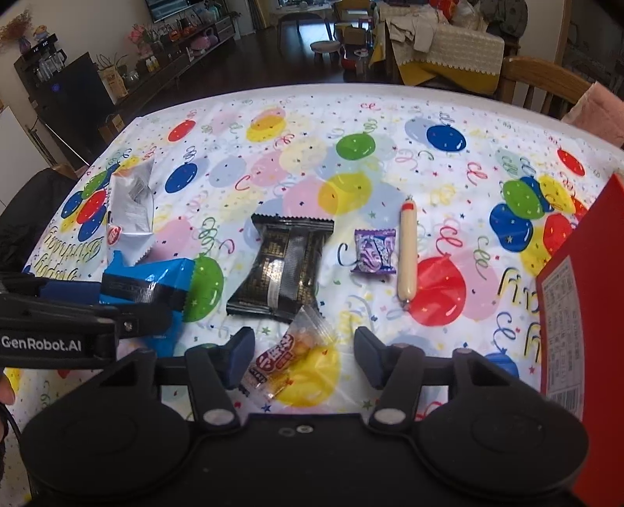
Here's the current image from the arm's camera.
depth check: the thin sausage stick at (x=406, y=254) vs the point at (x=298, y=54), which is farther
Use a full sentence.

Comparing the thin sausage stick at (x=406, y=254) with the point at (x=298, y=54), the object at greater depth is the point at (x=298, y=54).

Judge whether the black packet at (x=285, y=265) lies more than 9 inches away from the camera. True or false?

False.

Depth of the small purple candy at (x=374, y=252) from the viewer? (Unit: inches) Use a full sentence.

The estimated depth of the small purple candy at (x=374, y=252) from the camera is 7.5 inches.

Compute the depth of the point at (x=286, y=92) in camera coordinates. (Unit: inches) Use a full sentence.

The scene depth at the point at (x=286, y=92) is 13.7 inches.

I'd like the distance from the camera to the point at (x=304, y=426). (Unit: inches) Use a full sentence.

In this image, the depth of the point at (x=304, y=426) is roughly 2.2 inches.

